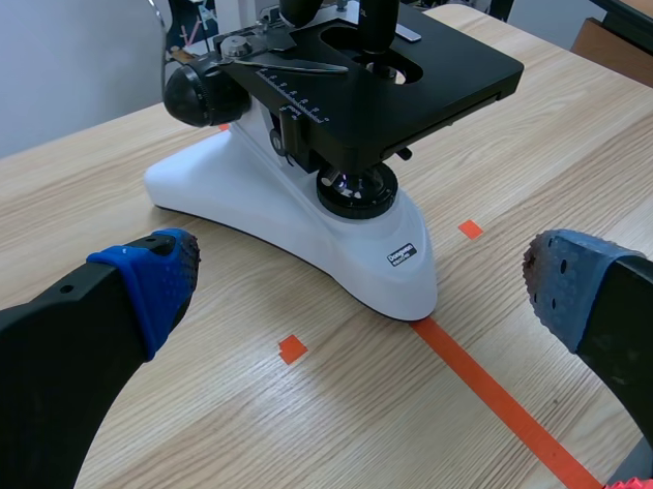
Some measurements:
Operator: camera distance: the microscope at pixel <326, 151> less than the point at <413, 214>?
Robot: yes
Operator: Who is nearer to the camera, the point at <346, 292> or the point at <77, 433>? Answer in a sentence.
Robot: The point at <346, 292> and the point at <77, 433> differ in depth, and the closer of them is the point at <77, 433>.
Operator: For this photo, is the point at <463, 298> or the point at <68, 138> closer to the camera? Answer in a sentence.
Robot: Comparing the point at <463, 298> and the point at <68, 138>, the smaller distance from the camera belongs to the point at <463, 298>.
